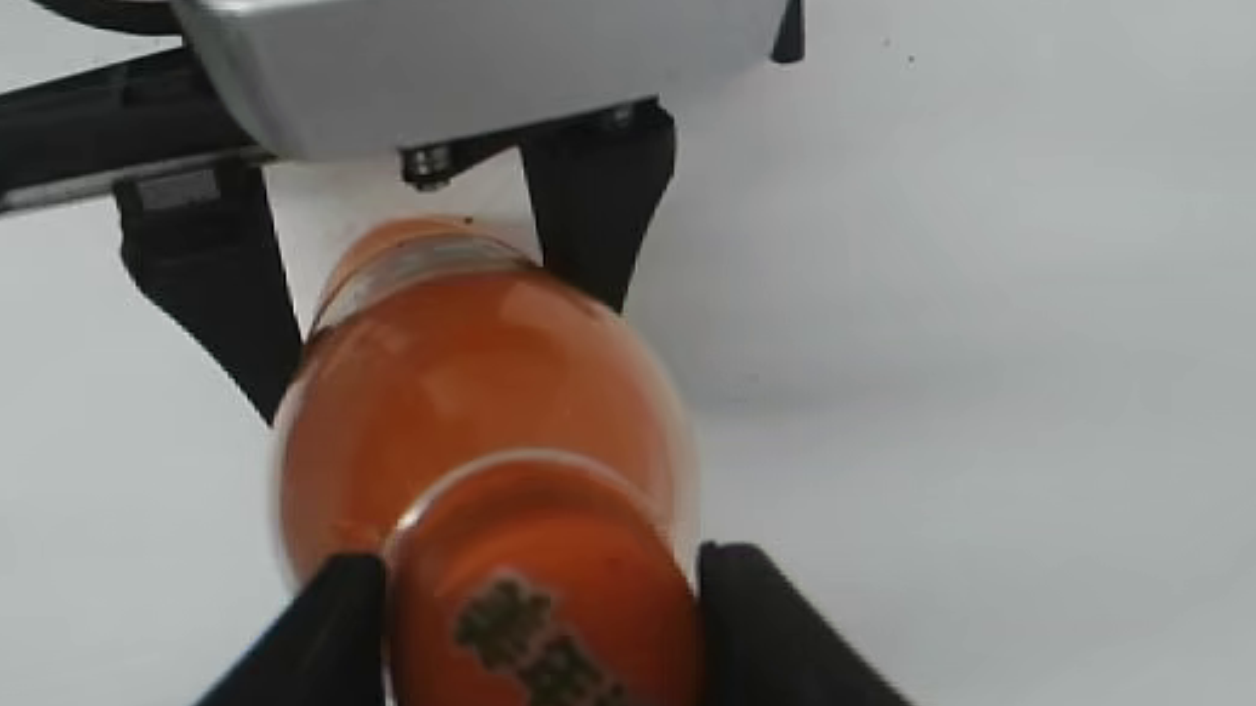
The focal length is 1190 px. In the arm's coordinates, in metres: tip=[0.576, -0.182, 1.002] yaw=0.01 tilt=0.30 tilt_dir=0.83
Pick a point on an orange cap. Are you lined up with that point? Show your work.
Orange cap: at (546, 678)
Going straight down, the gripper lands at: (544, 646)
Gap right in the picture ≈ -0.002 m
Gap up in the picture ≈ 0.002 m
Picture right, in the arm's axes = (cos(yaw), sin(yaw)) = (cos(0.01), sin(0.01)) = (1.000, 0.010)
Picture up, in the arm's axes = (-sin(yaw), cos(yaw)) = (-0.010, 1.000)
Move = gap right × picture right + gap up × picture up = -0.002 × (1.000, 0.010) + 0.002 × (-0.010, 1.000) = (-0.002, 0.002) m
Goal = tip + move = (0.576, -0.182) + (-0.002, 0.002) = (0.574, -0.180) m
Length of the move = √((-0.002)² + 0.002²) = 0.003 m
Lined up (within 0.02 m)? 0.003 < 0.02, so yes
